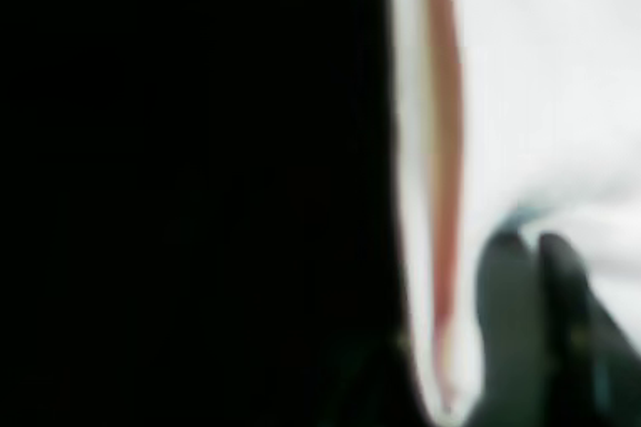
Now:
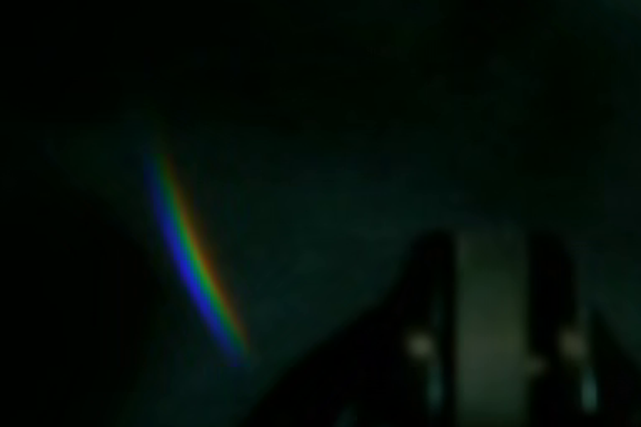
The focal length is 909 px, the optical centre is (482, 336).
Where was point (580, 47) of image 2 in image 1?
out of view
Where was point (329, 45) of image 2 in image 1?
out of view
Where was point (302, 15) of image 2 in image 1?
out of view
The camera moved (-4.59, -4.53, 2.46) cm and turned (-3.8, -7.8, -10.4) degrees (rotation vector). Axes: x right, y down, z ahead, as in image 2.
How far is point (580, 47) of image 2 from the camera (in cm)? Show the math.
In image 1: out of view, so can't triangulate
Depth ~ 17.7 cm
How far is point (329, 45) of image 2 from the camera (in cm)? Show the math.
In image 1: out of view, so can't triangulate
Depth ~ 17.4 cm
